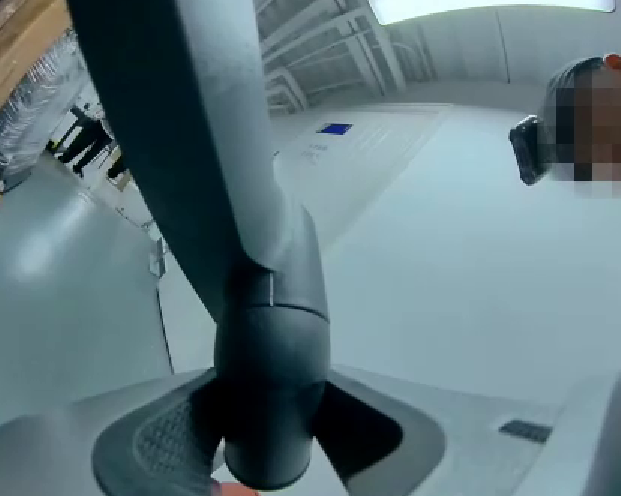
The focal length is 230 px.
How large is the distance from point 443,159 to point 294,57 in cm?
199.5

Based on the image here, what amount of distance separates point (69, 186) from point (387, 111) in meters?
2.970

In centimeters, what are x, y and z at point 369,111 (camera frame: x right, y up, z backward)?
(46.5, 101.0, -156.8)

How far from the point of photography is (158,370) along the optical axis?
89.2 centimetres

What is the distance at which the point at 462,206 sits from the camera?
2.640 ft

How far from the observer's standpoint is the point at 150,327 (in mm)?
1112

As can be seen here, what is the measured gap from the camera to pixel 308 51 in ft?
6.023

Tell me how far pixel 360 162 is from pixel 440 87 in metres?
0.976

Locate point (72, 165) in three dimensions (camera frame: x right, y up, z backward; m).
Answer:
(-3.169, 1.212, -1.984)

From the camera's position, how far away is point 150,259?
1.835 m

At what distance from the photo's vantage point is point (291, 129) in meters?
2.172

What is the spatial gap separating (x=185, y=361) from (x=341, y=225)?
101.9 cm

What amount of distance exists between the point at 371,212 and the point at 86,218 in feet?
7.409

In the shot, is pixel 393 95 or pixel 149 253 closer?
pixel 393 95

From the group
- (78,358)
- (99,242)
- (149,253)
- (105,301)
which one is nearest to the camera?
(78,358)

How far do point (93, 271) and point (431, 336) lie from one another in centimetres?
177.6

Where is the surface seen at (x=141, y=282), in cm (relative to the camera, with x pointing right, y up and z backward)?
(-128.1, -26.0, -142.3)

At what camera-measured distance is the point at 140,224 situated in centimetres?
301.6

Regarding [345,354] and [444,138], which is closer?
[345,354]

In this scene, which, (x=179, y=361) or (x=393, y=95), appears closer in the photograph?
(x=179, y=361)

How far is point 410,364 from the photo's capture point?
58.7 centimetres

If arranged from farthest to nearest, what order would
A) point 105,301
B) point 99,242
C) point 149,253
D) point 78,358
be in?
1. point 149,253
2. point 99,242
3. point 105,301
4. point 78,358

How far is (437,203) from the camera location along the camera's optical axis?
2.842 ft
